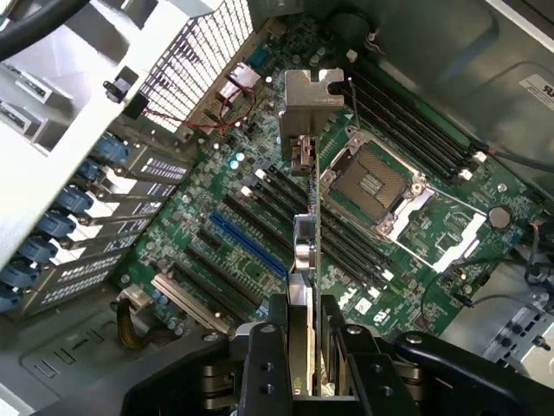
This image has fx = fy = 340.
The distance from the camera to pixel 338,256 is 321 mm.
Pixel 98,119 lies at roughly 179 mm from the camera.
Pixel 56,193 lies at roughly 181 mm from the camera.
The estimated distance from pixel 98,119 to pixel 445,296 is 316 mm.
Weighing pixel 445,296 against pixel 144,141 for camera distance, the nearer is pixel 144,141.
